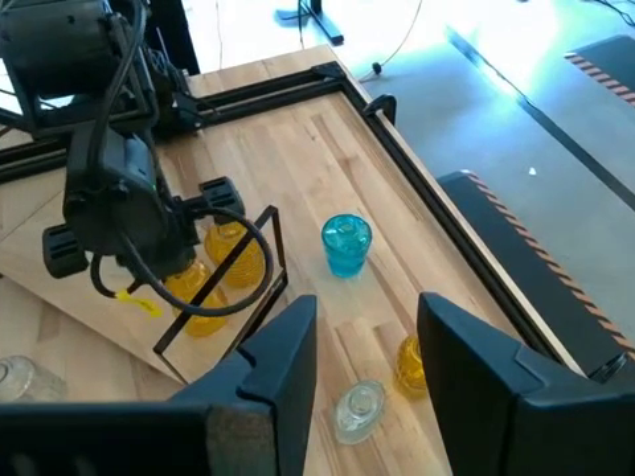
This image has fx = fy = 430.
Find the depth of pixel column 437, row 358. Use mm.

89 mm.

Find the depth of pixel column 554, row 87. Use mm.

2295 mm.

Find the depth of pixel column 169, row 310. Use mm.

577 mm.

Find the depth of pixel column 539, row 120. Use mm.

2143 mm.

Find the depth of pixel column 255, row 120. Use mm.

870 mm.

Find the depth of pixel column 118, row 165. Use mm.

279 mm.

